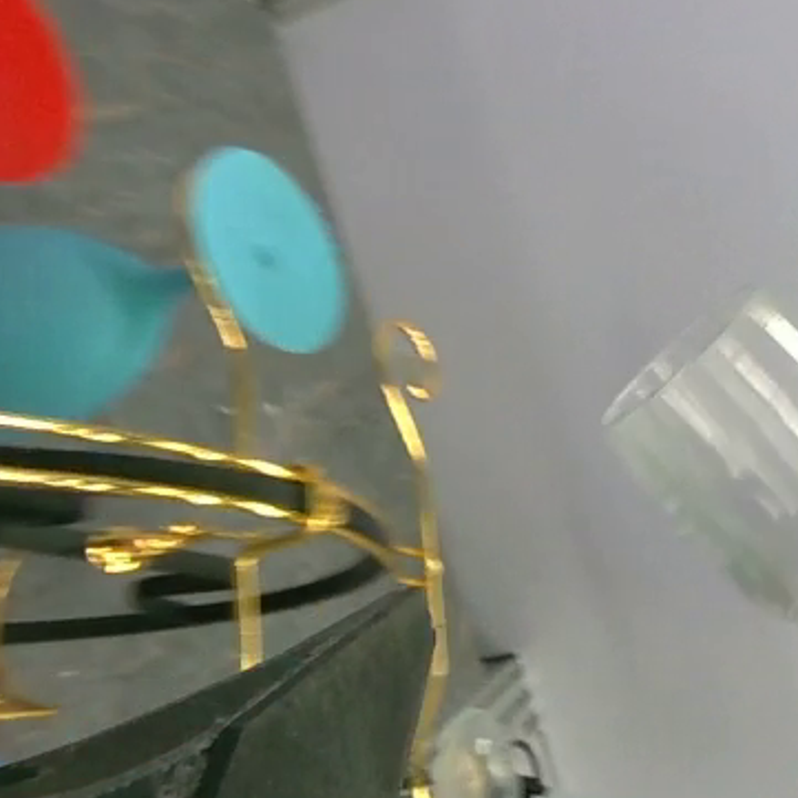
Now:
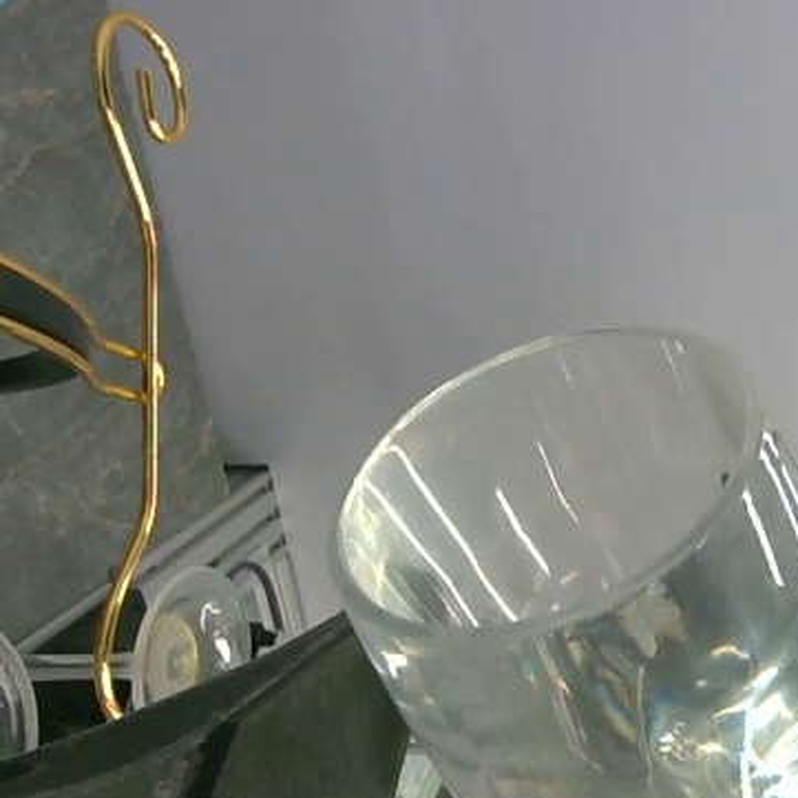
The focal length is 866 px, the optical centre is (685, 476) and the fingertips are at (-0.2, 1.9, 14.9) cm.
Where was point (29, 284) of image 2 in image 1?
[359, 509]
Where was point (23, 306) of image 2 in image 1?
[364, 517]
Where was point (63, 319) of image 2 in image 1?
[377, 530]
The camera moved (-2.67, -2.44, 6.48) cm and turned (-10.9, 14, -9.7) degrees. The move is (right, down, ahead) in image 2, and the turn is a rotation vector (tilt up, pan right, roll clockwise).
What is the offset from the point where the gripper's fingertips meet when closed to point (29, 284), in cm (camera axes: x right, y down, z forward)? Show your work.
Same point in image 1: (359, 509)
Lens distortion: too large to triangulate
Depth by eye ≈ 21.4 cm
Right of the camera ≈ -16.5 cm
Down from the camera ≈ -4.8 cm
From the fingertips = (right, down, depth) - fingertips = (-16.5, -4.8, 21.4) - (-0.2, 1.9, 14.9) = (-16.3, -6.7, 6.5) cm
Would the fingertips close on that exact spot? no
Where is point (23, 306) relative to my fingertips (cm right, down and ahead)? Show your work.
Same point in image 1: (364, 517)
Lens distortion: too large to triangulate
Depth by eye ≈ 21.1 cm
Right of the camera ≈ -16.4 cm
Down from the camera ≈ -4.2 cm
From the fingertips = (right, down, depth) - fingertips = (-16.4, -4.2, 21.1) - (-0.2, 1.9, 14.9) = (-16.2, -6.1, 6.2) cm
Would the fingertips close on that exact spot? no
